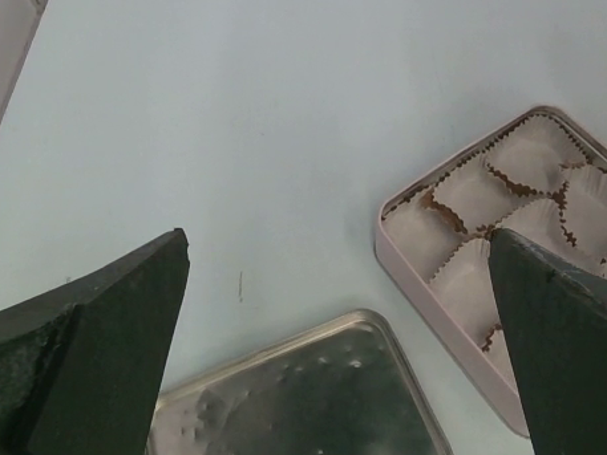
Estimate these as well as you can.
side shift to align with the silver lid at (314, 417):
1.7 centimetres to the left
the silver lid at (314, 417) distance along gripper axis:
1.6 centimetres
